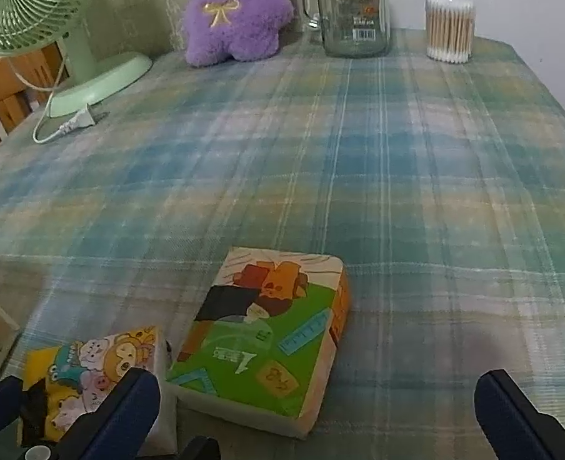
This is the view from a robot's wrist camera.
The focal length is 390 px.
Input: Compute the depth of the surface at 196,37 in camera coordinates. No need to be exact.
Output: 419 millimetres
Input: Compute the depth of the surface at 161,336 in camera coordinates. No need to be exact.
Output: 148 millimetres
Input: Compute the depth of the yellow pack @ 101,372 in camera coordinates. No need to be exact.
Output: 132 millimetres
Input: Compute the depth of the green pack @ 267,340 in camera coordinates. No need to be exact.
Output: 133 millimetres
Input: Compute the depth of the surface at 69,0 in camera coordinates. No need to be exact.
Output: 338 millimetres
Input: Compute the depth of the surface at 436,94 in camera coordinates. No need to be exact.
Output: 309 millimetres
